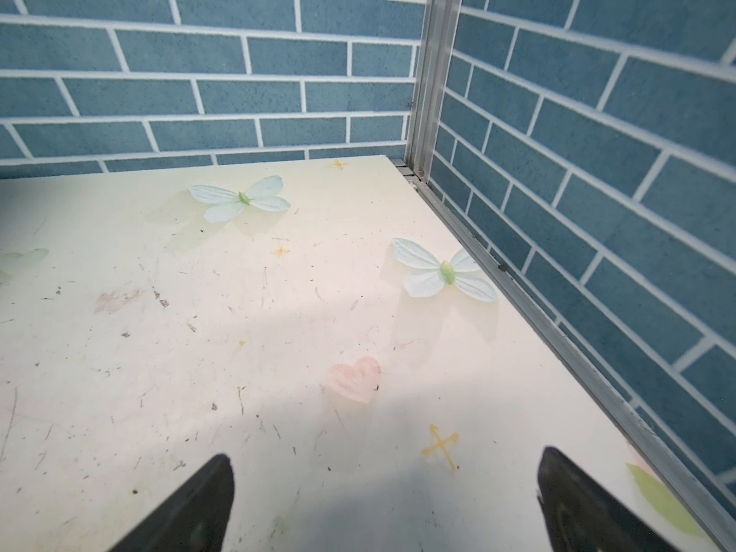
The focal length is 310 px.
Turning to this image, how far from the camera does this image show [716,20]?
0.187m

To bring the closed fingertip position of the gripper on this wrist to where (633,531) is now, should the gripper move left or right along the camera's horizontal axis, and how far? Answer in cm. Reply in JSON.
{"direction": "right", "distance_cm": 5.1}

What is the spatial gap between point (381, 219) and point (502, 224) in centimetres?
15.3

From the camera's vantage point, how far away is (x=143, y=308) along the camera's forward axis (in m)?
0.244

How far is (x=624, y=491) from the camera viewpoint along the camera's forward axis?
0.170 m

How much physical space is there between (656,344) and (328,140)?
1.469 feet

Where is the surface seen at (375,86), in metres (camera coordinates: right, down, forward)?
(0.013, -0.255, 0.458)

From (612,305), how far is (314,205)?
31.4 cm

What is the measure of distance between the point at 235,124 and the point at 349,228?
0.737ft

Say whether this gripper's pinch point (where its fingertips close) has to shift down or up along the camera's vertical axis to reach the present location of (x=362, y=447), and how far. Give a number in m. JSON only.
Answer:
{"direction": "down", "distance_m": 0.040}

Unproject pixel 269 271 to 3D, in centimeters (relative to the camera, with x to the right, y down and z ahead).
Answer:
(-8.7, -0.3, 28.2)

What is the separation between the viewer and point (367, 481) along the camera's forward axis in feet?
0.547

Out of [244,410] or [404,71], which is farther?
[404,71]

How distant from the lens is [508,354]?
236 mm

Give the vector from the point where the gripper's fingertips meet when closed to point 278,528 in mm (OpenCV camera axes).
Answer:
(-47, 63, 58)

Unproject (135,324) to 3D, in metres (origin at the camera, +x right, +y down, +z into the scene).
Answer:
(-0.169, 0.034, 0.233)

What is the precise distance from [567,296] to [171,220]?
1.349 ft

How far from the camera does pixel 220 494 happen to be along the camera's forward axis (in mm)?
86

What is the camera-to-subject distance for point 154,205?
34.6 centimetres

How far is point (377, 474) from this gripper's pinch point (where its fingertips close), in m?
0.092

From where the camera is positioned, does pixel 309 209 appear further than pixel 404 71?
No

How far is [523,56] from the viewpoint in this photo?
0.322 m

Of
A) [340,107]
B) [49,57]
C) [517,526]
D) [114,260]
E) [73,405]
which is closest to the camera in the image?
[517,526]

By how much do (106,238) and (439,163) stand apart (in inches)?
16.84

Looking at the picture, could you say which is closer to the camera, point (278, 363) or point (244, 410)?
point (244, 410)

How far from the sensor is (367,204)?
1.252ft

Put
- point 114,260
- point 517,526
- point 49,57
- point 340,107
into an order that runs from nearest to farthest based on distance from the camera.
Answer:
point 517,526 < point 114,260 < point 49,57 < point 340,107
